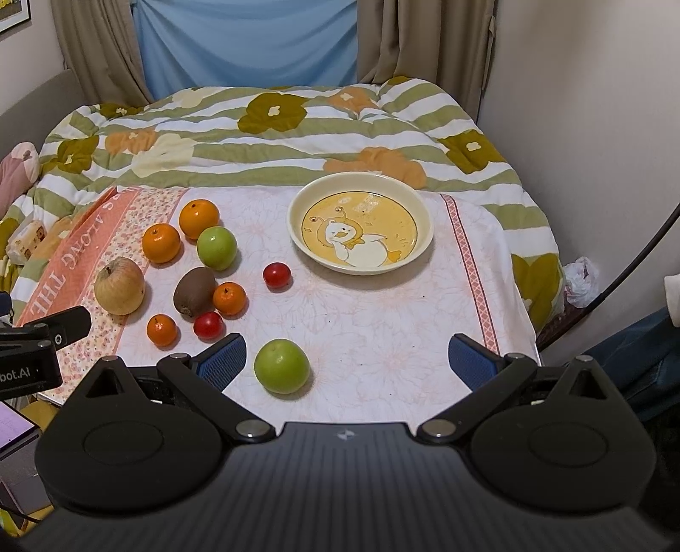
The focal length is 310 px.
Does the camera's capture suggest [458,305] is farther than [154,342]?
Yes

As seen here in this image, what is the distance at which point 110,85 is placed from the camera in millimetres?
1117

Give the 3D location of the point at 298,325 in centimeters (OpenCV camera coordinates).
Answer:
(-5.0, 7.1, 34.7)

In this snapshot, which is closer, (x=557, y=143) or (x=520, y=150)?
(x=557, y=143)

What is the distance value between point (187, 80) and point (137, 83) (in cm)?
28.1

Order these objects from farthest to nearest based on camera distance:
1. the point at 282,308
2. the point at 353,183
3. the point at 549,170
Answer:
the point at 549,170, the point at 353,183, the point at 282,308

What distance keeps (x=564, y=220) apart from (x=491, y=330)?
2.611ft

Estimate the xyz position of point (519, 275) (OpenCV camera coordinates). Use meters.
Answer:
(0.397, 0.032, 0.638)

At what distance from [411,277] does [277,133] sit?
0.754 metres

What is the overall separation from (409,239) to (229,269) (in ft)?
0.801

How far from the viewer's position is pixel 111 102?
1.185m

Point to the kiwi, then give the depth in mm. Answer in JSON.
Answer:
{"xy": [194, 291], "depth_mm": 333}

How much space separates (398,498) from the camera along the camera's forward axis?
0.039 meters

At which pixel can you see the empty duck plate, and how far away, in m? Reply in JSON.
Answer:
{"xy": [361, 221], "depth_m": 0.450}

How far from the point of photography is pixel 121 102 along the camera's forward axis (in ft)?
3.971

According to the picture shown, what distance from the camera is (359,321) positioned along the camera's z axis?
0.353 m

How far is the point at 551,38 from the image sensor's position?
707mm

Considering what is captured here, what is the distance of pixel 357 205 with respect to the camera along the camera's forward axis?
47.2cm

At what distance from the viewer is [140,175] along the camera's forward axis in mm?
847
